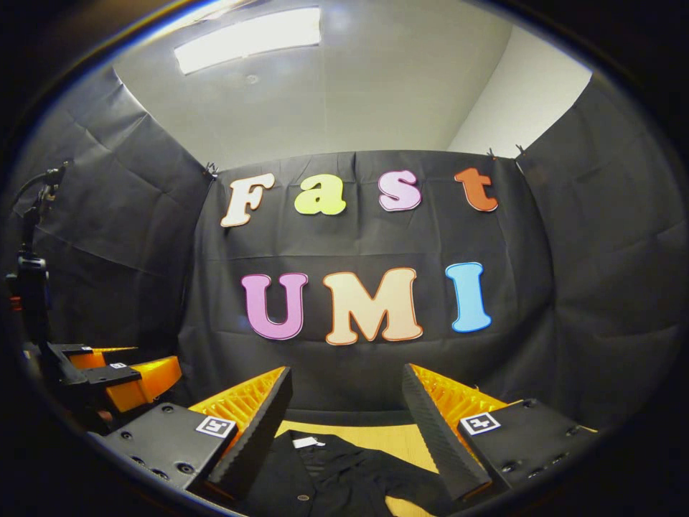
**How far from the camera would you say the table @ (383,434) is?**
about 0.534 metres

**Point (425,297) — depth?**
about 0.832 metres

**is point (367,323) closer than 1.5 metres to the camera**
yes

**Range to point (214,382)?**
about 0.805 metres

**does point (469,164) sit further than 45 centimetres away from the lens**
yes

